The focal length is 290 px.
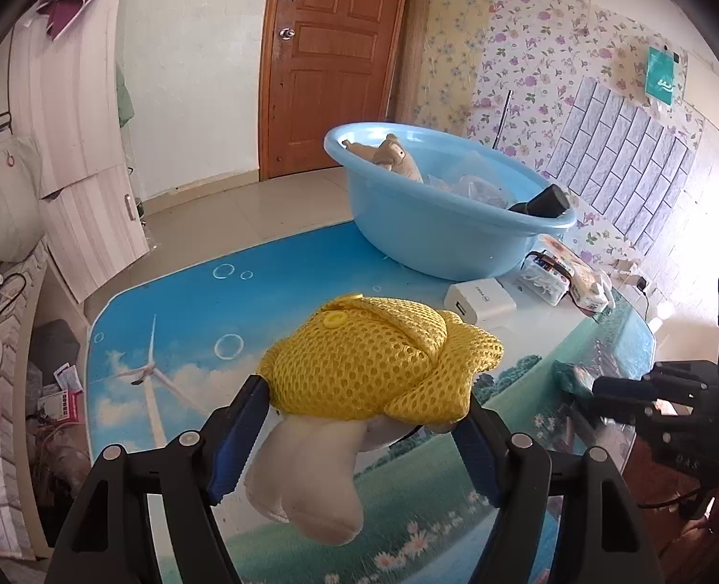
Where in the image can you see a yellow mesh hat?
(376, 361)

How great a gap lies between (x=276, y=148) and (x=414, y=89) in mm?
954

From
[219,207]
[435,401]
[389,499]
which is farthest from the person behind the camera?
[219,207]

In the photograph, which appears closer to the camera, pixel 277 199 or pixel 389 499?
pixel 389 499

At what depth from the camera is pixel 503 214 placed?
161 mm

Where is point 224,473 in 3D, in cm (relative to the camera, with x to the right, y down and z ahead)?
(-3.8, 5.1, 6.5)

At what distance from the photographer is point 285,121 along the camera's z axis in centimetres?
140.2

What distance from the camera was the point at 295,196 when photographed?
1.477 meters

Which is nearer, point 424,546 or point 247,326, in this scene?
point 424,546

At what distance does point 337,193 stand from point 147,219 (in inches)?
41.54

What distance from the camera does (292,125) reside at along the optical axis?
1.444 metres

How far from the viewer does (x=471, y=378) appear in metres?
0.089

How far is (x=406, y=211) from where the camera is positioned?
20.2 centimetres

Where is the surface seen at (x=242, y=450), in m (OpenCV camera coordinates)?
(-0.038, 0.051, 0.080)

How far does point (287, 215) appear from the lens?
1.333m

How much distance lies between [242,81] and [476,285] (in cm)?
152.6

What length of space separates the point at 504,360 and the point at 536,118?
58.26 inches

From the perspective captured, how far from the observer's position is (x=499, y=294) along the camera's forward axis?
0.212m
